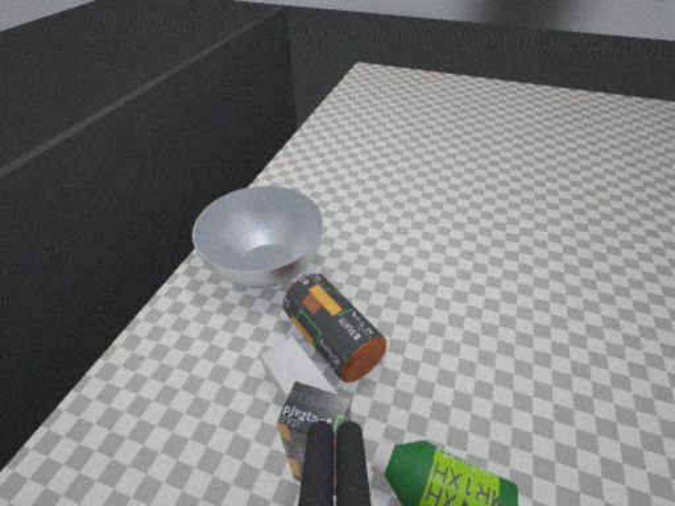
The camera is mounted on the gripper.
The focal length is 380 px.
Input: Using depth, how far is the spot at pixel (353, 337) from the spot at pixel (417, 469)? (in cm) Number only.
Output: 13.1
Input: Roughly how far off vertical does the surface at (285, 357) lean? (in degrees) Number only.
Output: 90
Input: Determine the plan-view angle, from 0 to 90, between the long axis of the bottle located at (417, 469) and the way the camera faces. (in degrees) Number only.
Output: 64
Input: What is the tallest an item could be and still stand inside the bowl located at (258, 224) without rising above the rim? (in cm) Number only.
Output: 7.5
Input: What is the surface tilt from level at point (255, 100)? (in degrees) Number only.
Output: 90
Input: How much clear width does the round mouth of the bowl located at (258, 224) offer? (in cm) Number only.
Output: 16.5
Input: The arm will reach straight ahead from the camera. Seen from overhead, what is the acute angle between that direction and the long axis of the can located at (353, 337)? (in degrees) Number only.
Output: 37
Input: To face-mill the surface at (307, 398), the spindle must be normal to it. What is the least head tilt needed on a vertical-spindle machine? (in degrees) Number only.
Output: 0
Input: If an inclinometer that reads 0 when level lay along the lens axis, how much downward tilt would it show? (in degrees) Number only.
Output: 46
